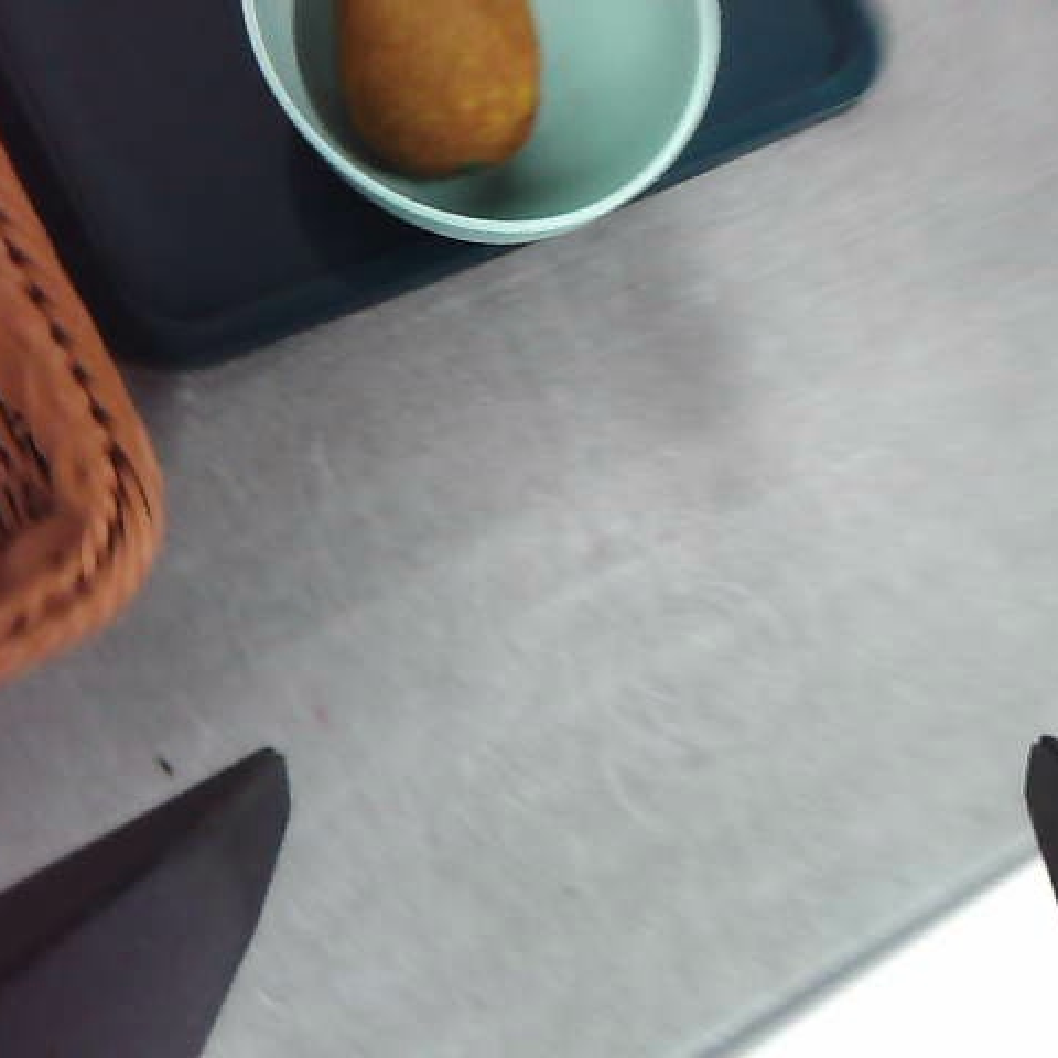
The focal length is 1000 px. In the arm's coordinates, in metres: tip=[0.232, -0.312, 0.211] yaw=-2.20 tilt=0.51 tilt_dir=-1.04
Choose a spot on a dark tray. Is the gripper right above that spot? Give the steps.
Dark tray: at (208, 236)
Where the gripper would land: (534, 691)
Gap right in the image ≈ -0.096 m
Gap up in the image ≈ 0.133 m
Image right, in the arm's axes = (cos(yaw), sin(yaw)) = (cos(-2.20), sin(-2.20)) = (-0.589, -0.808)
Image up, in the arm's axes = (-sin(yaw), cos(yaw)) = (0.808, -0.589)
Move = gap right · image right + gap up · image up = -0.096 · (-0.589, -0.808) + 0.133 · (0.808, -0.589) = (0.164, -0.001) m
Target = tip + move = (0.232, -0.312) + (0.164, -0.001) = (0.396, -0.313) m
Distance to move = √(0.164² + (-0.001)²) = 0.164 m
Lined up (within 0.02 m)? 0.164 ≥ 0.02, so no
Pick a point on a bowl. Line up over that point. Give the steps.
Bowl: at (629, 65)
Where the gripper would land: (534, 691)
Gap right in the image ≈ 0.024 m
Gap up in the image ≈ 0.186 m
Image right, in the arm's axes = (cos(yaw), sin(yaw)) = (cos(-2.20), sin(-2.20)) = (-0.589, -0.808)
Image up, in the arm's axes = (-sin(yaw), cos(yaw)) = (0.808, -0.589)
Move = gap right · image right + gap up · image up = 0.024 · (-0.589, -0.808) + 0.186 · (0.808, -0.589) = (0.136, -0.129) m
Target = tip + move = (0.232, -0.312) + (0.136, -0.129) = (0.368, -0.441) m
Distance to move = √(0.136² + (-0.129)²) = 0.187 m
Already lined up (within 0.02 m)? 0.187 ≥ 0.02, so no
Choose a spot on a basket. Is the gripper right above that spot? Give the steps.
Basket: at (25, 419)
Where the gripper would land: (534, 691)
Gap right in the image ≈ -0.136 m
Gap up in the image ≈ 0.075 m
Image right, in the arm's axes = (cos(yaw), sin(yaw)) = (cos(-2.20), sin(-2.20)) = (-0.589, -0.808)
Image up, in the arm's axes = (-sin(yaw), cos(yaw)) = (0.808, -0.589)
Move = gap right · image right + gap up · image up = -0.136 · (-0.589, -0.808) + 0.075 · (0.808, -0.589) = (0.141, 0.066) m
Target = tip + move = (0.232, -0.312) + (0.141, 0.066) = (0.373, -0.246) m
Distance to move = √(0.141² + 0.066²) = 0.156 m
Lined up (within 0.02 m)? 0.156 ≥ 0.02, so no
